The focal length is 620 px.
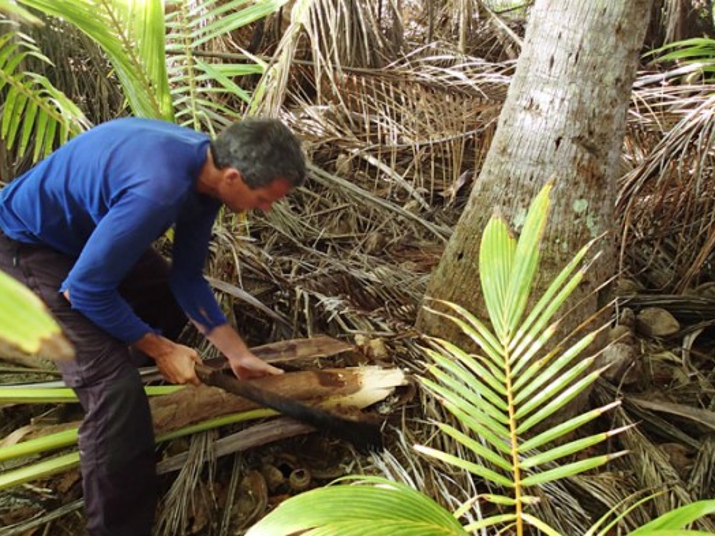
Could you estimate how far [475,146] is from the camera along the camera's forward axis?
10.4 feet

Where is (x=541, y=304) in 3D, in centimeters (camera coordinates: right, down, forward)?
(37, 8, 127)

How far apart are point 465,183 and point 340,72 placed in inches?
33.4

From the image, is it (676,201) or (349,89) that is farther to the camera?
(349,89)

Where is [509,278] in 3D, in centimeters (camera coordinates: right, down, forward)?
(32, 2, 132)

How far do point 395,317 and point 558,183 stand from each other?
744 millimetres

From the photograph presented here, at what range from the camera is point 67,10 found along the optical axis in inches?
73.0

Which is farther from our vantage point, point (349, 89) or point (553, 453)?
point (349, 89)

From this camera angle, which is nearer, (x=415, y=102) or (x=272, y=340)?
(x=272, y=340)

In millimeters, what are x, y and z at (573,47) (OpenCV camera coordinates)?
(595, -609, 1720)

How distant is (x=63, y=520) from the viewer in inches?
68.2

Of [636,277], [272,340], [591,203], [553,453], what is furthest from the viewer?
[636,277]

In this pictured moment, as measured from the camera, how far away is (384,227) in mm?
2945

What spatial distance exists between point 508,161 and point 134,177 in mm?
1047

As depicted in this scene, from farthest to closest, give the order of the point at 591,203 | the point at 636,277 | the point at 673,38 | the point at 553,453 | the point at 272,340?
1. the point at 673,38
2. the point at 636,277
3. the point at 272,340
4. the point at 591,203
5. the point at 553,453

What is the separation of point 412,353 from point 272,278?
2.22 ft

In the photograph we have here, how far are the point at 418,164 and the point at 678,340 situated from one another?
1.43 metres

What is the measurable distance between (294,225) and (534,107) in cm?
133

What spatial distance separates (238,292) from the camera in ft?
7.11

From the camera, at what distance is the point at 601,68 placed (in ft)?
5.66

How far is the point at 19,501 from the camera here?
1.78 metres

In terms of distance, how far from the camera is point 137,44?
2021 mm

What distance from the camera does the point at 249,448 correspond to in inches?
72.6
